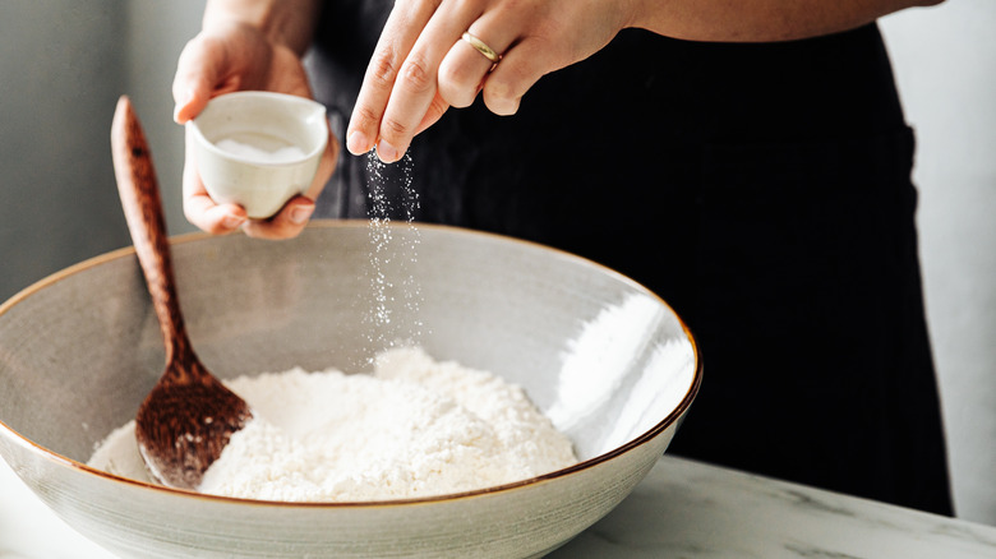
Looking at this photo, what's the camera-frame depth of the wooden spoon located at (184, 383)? Approximately 24.7 in.
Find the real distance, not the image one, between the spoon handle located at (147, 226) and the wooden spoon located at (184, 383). It's about 3.8 in.
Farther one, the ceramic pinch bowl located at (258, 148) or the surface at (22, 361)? It's the ceramic pinch bowl located at (258, 148).
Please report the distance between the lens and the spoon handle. It's about 26.2 in away.
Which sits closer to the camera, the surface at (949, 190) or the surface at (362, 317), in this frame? It's the surface at (362, 317).
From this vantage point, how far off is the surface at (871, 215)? That's 28.5 in.
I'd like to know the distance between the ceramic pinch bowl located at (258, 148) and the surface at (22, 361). Estimated: 7.0 in.
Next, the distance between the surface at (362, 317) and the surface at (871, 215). It comes to 12.3 in.
